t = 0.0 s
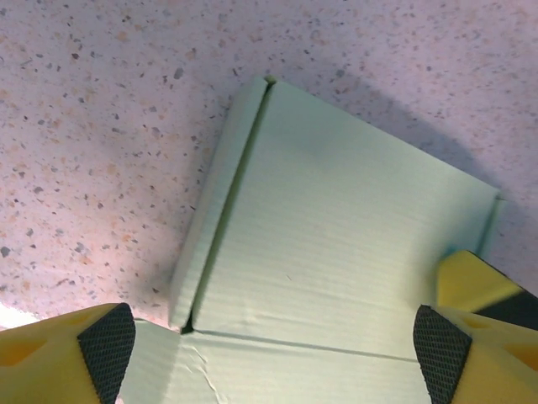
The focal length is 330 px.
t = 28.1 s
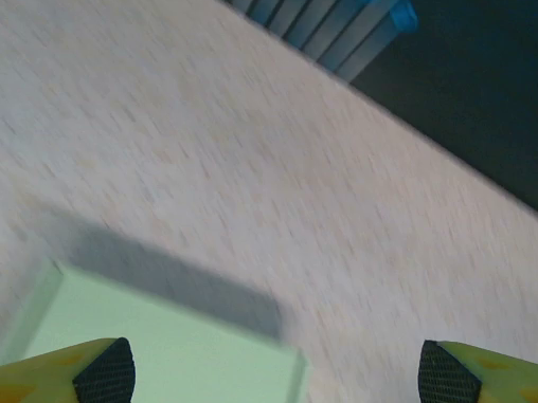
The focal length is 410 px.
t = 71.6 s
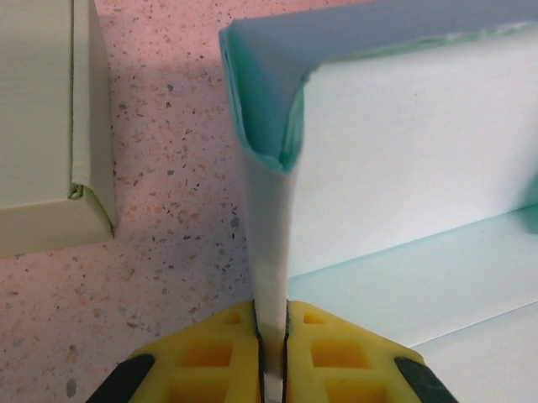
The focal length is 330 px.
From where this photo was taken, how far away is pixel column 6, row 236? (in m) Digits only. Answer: 0.111
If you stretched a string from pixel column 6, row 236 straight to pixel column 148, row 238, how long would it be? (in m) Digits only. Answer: 0.048
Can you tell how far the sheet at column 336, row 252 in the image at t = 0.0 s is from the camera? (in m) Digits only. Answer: 0.144
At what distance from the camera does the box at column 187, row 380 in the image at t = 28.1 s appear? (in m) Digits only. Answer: 0.208
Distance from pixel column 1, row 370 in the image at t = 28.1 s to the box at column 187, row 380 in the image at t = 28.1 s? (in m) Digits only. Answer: 0.149
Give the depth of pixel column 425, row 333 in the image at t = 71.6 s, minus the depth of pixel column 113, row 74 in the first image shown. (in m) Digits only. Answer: -0.025
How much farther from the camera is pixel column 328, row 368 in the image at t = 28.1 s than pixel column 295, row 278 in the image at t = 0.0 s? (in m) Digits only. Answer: 0.148
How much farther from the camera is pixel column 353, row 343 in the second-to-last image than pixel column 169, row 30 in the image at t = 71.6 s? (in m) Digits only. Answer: 0.109
